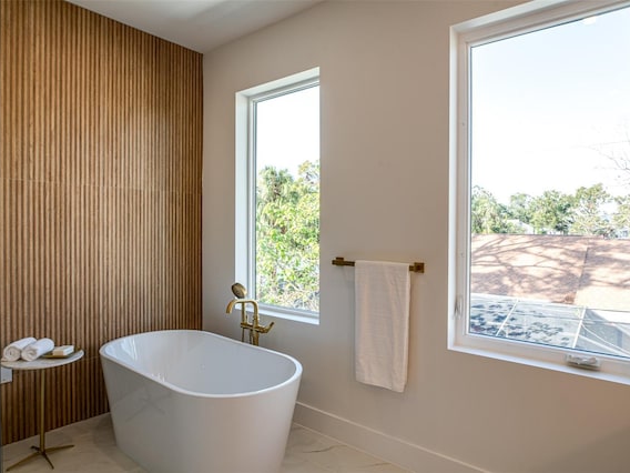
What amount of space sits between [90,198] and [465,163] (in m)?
2.45

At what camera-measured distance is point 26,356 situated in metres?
2.36

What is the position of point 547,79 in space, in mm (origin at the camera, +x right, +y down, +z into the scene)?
(1112, -751, 1945)

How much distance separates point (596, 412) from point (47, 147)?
3329mm

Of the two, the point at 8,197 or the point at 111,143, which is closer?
the point at 8,197

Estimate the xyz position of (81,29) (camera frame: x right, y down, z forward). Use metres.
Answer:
(-1.57, -1.39, 2.84)

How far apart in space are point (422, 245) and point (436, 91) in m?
0.82

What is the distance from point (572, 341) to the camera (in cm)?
187

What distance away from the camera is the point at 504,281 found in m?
2.06

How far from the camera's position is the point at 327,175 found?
2.64 m

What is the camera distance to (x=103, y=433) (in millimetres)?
2722

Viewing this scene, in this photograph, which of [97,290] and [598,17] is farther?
[97,290]

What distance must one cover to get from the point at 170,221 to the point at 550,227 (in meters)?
2.67

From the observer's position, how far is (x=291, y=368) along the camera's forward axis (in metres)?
2.35

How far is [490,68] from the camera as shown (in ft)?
6.97

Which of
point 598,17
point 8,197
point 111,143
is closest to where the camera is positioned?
point 598,17

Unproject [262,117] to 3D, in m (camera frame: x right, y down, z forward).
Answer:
(-0.41, -0.94, 3.29)

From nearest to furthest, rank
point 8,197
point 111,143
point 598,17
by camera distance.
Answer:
point 598,17, point 8,197, point 111,143

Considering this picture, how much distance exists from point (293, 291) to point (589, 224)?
1878 mm

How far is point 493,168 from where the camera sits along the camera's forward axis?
6.93 feet

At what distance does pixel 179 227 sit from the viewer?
3.39 m

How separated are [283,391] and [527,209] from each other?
58.6 inches
